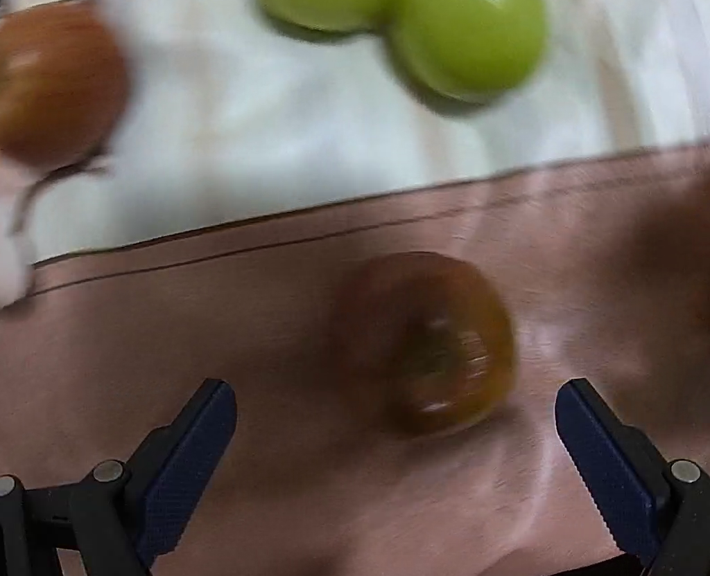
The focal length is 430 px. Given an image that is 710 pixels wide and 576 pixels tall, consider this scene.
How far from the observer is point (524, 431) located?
0.407 feet

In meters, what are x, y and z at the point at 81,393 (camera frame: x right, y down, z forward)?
(-0.099, 0.039, 0.128)

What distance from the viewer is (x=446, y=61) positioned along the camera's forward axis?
102mm

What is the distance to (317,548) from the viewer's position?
0.423 ft

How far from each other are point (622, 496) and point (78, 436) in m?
0.17

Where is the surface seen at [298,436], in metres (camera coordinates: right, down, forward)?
(-0.018, 0.047, 0.129)

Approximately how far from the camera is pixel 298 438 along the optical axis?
12.9 cm

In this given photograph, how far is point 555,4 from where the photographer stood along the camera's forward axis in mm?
119

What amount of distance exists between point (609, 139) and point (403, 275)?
85 millimetres

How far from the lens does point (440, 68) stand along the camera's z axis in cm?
10.4

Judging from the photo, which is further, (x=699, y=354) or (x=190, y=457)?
(x=699, y=354)

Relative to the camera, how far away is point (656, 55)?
0.11m

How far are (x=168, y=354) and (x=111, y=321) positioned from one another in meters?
0.02

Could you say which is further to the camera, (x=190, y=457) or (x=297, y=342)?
(x=297, y=342)

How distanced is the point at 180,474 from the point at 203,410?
20 millimetres

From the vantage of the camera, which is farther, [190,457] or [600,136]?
[600,136]

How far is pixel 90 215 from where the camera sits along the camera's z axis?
0.403 feet

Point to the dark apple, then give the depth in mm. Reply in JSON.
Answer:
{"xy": [432, 341], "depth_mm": 123}

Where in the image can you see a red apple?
(44, 83)
